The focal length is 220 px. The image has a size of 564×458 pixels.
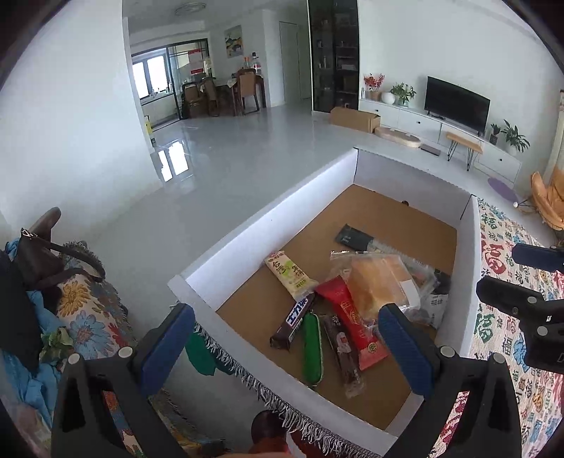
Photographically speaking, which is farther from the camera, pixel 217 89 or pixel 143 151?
pixel 217 89

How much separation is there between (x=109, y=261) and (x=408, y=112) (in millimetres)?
3319

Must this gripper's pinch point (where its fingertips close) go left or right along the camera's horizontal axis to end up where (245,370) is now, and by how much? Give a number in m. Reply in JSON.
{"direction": "left", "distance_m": 0.028}

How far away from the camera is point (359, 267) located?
9.35 inches

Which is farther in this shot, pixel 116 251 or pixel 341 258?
pixel 116 251

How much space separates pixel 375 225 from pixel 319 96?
10.669ft

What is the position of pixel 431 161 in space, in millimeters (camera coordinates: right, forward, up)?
(1548, 1796, 863)

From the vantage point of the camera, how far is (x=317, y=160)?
1.790 m

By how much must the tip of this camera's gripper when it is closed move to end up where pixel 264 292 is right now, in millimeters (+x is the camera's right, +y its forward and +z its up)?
(-29, 165, -34)

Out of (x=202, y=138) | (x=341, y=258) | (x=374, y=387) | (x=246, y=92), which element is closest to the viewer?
(x=374, y=387)

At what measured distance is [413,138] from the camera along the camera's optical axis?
209.4 cm

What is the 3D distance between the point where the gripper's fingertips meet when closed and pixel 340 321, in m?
0.145

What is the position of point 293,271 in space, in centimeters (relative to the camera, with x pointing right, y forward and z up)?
(1.2, 30.0, -4.0)

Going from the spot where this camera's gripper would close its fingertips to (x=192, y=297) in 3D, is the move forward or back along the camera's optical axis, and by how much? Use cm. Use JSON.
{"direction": "forward", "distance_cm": 5.2}

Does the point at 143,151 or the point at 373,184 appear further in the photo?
the point at 143,151

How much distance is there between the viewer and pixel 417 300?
20.3 cm

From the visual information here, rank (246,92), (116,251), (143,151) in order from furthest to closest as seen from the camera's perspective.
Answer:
(246,92) → (143,151) → (116,251)

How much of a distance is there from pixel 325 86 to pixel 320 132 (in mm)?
1031

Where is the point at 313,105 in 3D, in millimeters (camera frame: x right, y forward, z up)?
(448, 2914, 2157)

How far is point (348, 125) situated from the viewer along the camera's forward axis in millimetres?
2413

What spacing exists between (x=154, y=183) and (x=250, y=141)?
117.9 cm

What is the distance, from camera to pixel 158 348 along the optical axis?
0.206 ft

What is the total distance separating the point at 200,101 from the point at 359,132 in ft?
10.556

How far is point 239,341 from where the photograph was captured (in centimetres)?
15.2

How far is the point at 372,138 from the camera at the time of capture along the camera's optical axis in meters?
2.202

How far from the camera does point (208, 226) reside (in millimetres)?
1252

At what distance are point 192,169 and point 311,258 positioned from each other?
6.249ft
